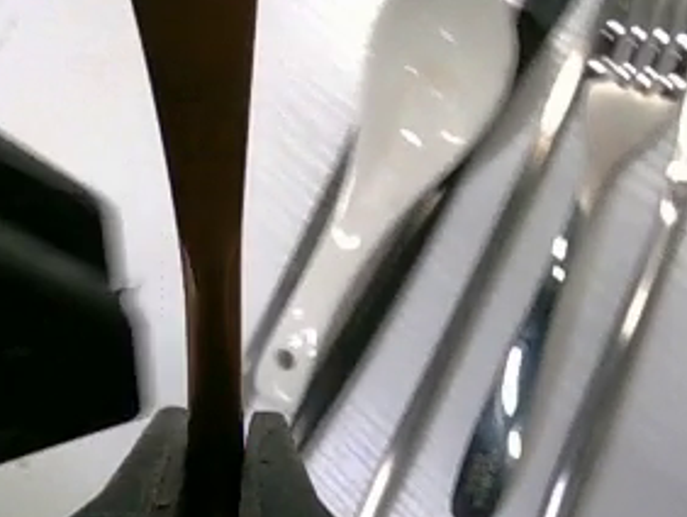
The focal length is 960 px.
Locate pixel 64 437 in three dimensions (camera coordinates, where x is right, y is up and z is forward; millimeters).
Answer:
(-26, -16, 85)

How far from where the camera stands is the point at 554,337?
0.849 ft

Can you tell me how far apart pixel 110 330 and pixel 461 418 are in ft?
0.650

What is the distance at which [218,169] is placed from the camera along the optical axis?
0.096 m

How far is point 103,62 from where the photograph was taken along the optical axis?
321 millimetres

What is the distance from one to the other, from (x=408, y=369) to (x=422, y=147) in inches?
2.46

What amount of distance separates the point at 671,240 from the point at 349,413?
0.101m

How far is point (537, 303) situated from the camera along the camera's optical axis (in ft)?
0.852

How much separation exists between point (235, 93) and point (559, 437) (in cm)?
19.0

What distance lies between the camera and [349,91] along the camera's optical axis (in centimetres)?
28.5

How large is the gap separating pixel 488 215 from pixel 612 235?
0.109 feet

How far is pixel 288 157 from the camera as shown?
0.293 meters

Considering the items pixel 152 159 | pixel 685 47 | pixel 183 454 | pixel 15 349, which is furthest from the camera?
pixel 152 159

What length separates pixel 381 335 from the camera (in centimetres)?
27.9

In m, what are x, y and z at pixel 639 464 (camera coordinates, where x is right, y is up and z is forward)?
(0.076, -0.053, 0.250)

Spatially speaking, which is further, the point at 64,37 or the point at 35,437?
the point at 64,37

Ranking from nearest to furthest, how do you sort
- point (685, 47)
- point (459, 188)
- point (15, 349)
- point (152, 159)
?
point (15, 349) < point (685, 47) < point (459, 188) < point (152, 159)

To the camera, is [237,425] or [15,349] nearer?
[15,349]

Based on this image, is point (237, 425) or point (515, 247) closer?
point (237, 425)

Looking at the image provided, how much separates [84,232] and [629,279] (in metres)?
0.181

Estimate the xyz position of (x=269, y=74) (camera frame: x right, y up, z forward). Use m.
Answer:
(-0.023, 0.056, 0.295)

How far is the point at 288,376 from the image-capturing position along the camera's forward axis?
0.946ft

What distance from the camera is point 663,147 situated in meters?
0.249
